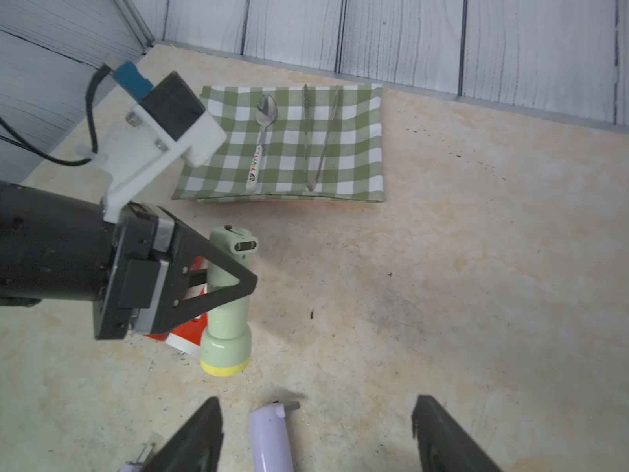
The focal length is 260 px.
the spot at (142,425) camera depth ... 0.293 m.
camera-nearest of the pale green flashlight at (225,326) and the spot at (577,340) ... The pale green flashlight at (225,326).
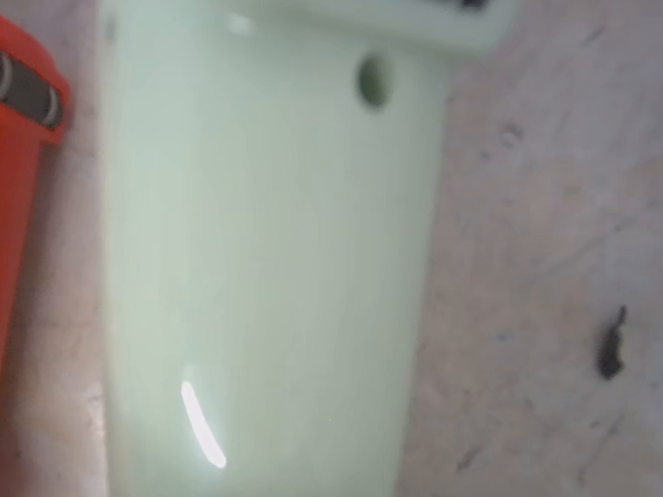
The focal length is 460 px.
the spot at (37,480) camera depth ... 0.085 m.
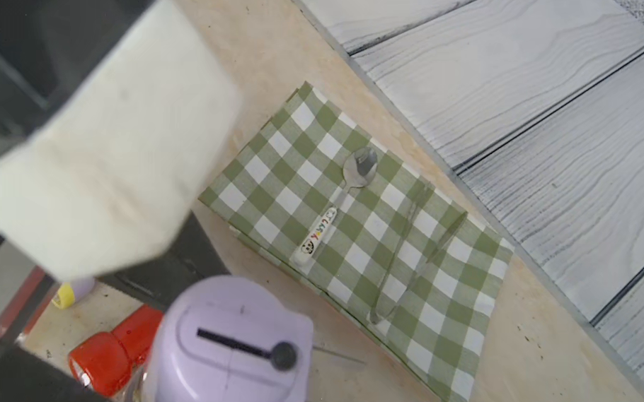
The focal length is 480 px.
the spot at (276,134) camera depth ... 0.547 m.
